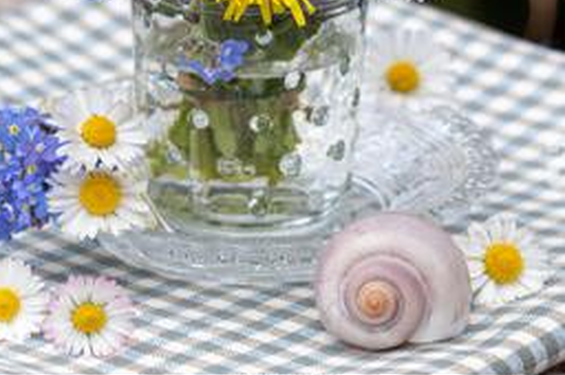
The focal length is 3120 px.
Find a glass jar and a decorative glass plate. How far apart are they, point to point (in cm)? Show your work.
Glass jar: pixel (243, 131), depth ≈ 73.0 cm
Decorative glass plate: pixel (380, 179), depth ≈ 78.2 cm
Difference in the image plane ≈ 3.8 cm
Depth difference = 78.2 - 73.0 = 5.2 cm
Straight-line distance = √(difference in the image plane² + depth difference²) = √(3.8² + 5.2²) = 6.4 cm
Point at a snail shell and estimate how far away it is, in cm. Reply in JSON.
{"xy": [391, 283], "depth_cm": 70.2}
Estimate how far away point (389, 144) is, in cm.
80.1
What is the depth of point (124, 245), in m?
0.746
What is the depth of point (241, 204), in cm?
73.7
